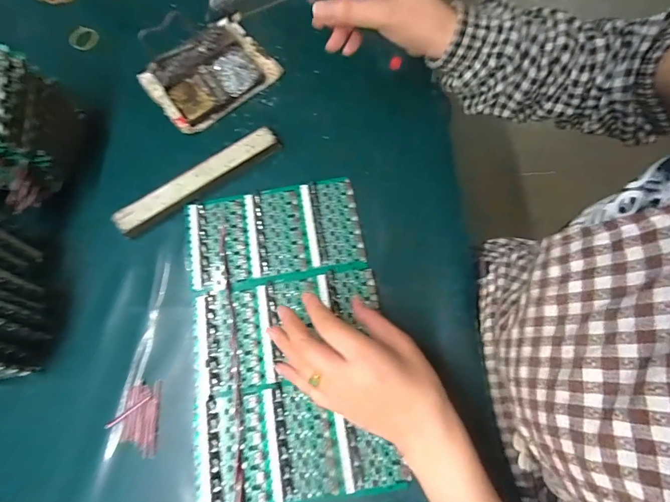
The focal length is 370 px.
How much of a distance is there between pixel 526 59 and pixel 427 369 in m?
0.29

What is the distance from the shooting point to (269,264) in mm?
397

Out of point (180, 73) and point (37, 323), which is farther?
point (180, 73)

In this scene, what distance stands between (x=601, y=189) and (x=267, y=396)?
0.87 metres

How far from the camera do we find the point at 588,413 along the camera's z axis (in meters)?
0.21

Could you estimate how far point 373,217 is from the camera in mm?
416

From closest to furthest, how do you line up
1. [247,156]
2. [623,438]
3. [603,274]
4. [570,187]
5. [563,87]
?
[623,438] → [603,274] → [563,87] → [247,156] → [570,187]

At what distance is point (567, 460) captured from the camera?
0.718 feet

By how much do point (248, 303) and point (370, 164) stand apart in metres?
0.21

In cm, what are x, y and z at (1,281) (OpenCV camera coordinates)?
(-31.0, 2.9, 34.7)

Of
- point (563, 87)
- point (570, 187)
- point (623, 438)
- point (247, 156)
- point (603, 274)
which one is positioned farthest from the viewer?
point (570, 187)

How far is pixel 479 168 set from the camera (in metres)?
0.94

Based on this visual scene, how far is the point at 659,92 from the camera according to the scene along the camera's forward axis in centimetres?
30.7

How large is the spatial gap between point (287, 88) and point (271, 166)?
4.36 inches

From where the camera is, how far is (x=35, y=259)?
40.0 cm

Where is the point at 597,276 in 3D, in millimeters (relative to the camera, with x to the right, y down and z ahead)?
(156, 15, 223)

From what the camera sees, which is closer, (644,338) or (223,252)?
(644,338)

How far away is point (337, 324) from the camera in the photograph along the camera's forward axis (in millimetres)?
295

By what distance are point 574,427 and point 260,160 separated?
0.38 metres

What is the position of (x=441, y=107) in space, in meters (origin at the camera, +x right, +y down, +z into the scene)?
(0.129, -0.174, 0.454)

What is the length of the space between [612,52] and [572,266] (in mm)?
212

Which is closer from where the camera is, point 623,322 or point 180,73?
point 623,322

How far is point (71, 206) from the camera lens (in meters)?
0.44
